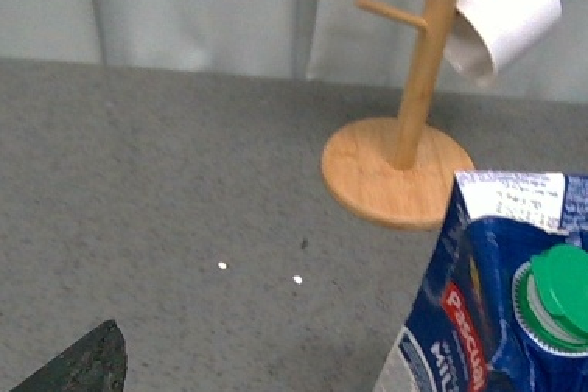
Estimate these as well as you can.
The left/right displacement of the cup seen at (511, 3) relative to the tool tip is 11.8 centimeters right.
